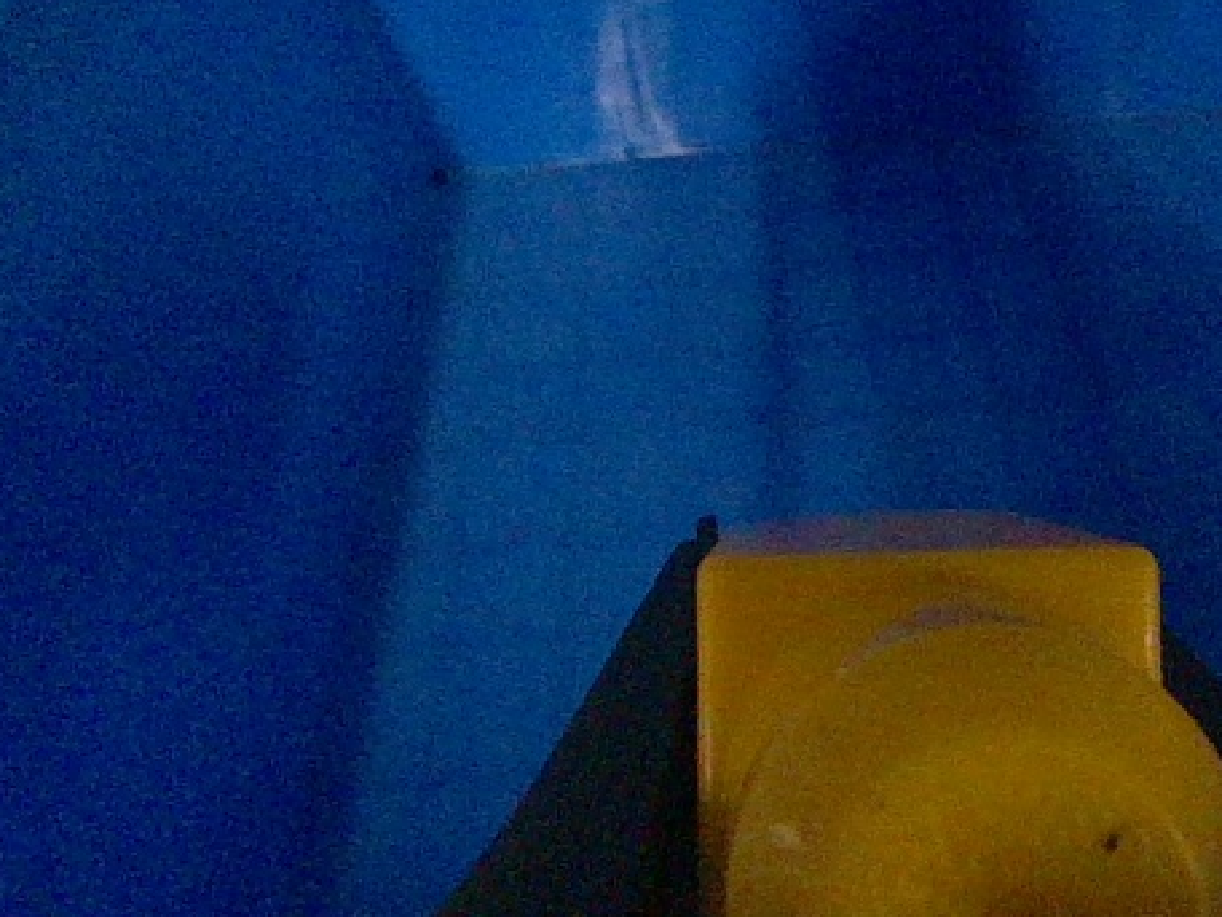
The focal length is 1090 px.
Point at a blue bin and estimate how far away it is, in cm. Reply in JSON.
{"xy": [497, 130], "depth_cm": 39.7}
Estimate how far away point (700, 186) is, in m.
0.40
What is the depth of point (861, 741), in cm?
6.3
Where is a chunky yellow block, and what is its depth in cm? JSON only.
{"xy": [949, 762], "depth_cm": 6.2}
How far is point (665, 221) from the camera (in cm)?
38.9
